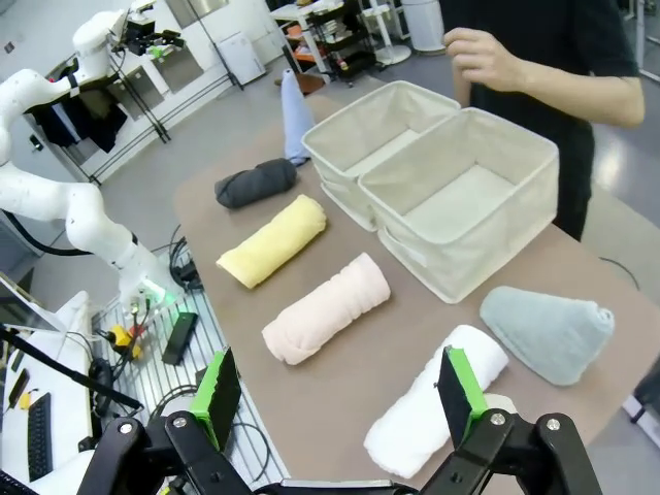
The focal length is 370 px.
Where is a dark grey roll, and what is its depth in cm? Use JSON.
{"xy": [271, 177], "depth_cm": 86.4}
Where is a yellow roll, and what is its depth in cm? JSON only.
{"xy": [273, 244], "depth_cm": 71.1}
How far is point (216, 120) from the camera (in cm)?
358.5
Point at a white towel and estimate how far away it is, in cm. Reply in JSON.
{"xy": [402, 440], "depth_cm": 40.6}
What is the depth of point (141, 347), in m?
0.968
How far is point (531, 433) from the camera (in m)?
0.087
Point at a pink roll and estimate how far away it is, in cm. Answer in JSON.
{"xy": [307, 324], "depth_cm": 55.8}
